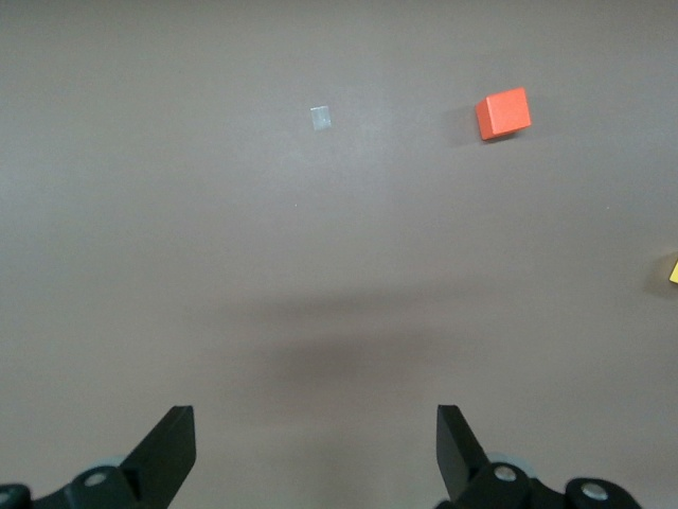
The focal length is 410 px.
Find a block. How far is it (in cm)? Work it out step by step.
Pixel: (502, 113)
Edges: (498, 93), (508, 133)
Size in the image = √((508 - 498)² + (133 - 93)²) = 41 px
True size ≈ 5.2 cm
Distance = focal length × true size / size in the image = 410 × 5.2 / 41 = 52.0 cm
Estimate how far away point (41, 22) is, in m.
0.559
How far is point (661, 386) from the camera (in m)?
0.619
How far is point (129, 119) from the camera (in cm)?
57.5
